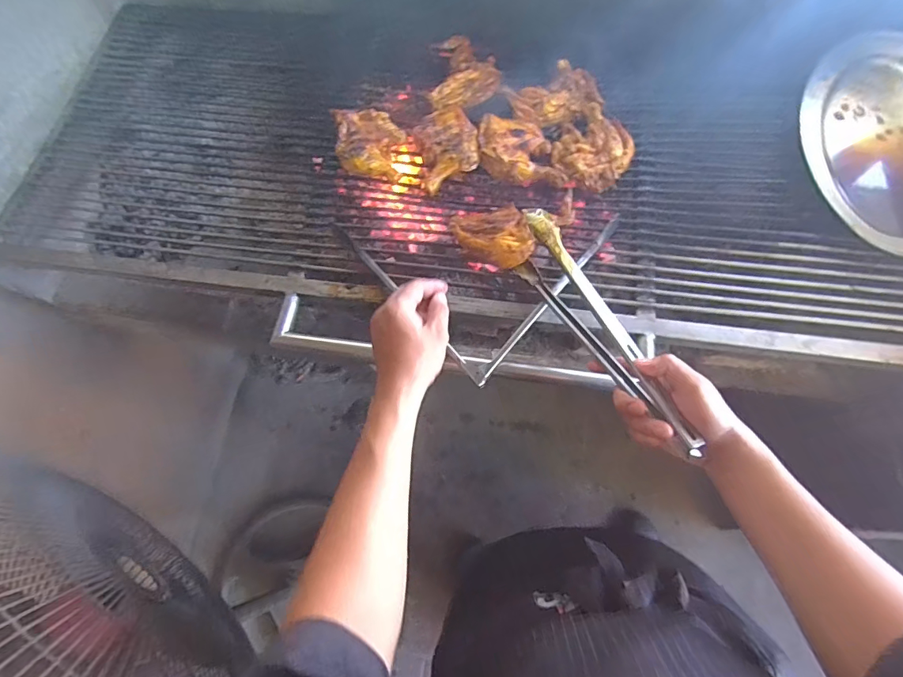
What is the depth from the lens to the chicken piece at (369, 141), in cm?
72.0
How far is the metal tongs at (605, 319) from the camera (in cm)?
54.0
